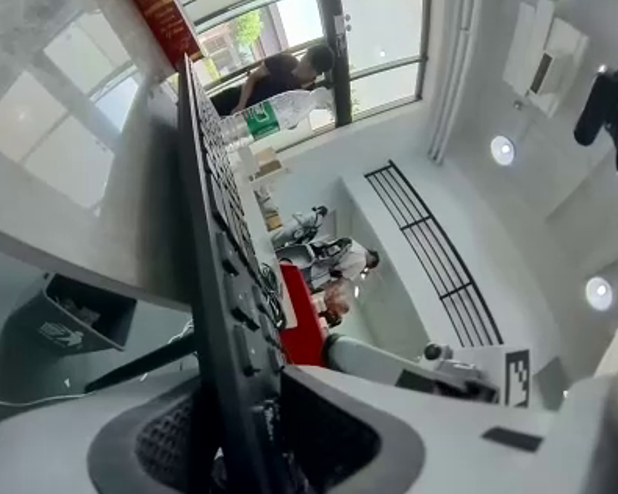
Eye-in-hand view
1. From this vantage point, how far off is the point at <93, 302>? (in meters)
0.51
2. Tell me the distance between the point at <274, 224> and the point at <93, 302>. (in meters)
3.83
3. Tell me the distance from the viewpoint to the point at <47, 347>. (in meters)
0.39
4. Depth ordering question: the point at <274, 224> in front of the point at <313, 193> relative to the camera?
Yes
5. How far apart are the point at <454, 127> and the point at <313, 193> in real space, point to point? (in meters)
3.51
